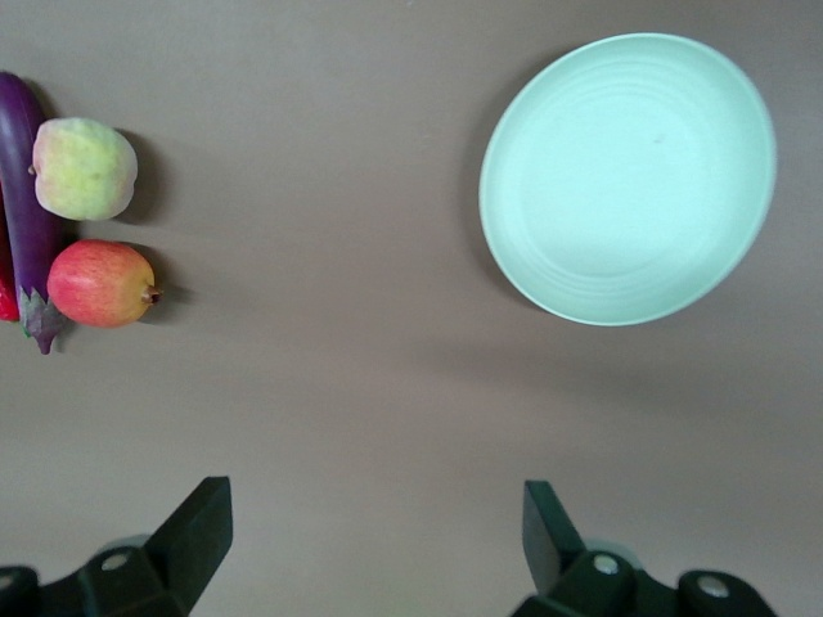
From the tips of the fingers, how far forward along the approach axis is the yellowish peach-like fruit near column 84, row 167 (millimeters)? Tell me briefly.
The yellowish peach-like fruit near column 84, row 167: 230 millimeters.
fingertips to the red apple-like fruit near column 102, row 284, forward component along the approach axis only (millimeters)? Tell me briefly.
The red apple-like fruit near column 102, row 284: 249 millimeters.
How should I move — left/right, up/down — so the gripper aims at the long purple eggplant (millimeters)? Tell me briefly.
Slide 313 millimeters left and 118 millimeters up.
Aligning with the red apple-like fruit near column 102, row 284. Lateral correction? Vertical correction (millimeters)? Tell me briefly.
It needs 242 millimeters left and 53 millimeters up.
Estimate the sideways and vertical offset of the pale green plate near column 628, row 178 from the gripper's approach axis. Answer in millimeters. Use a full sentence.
It's 189 millimeters right and 139 millimeters up in the gripper's frame.
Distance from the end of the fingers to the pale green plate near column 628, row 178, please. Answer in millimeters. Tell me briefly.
My estimate: 350 millimeters.
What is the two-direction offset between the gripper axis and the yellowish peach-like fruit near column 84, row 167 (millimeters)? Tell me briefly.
Move the gripper 237 millimeters left and 143 millimeters up.
